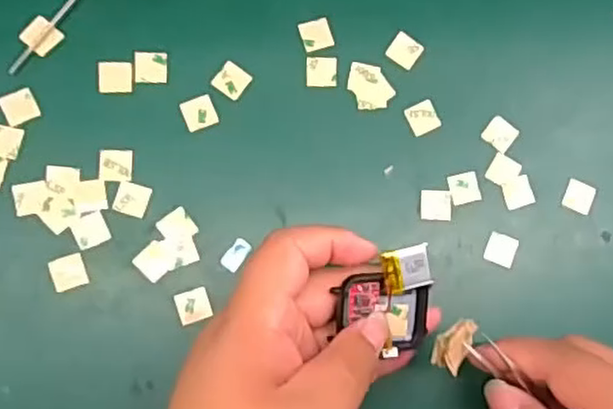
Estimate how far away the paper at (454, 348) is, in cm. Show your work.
Opposite edges: (467, 319), (440, 368)
Real size ≈ 2.4 cm
Apparent size = √((467 - 440)² + (368 - 319)²) = 56 px
Focal length ≈ 670 px
Distance = focal length · real size / apparent size = 670 · 2.4 / 56 = 28.7 cm
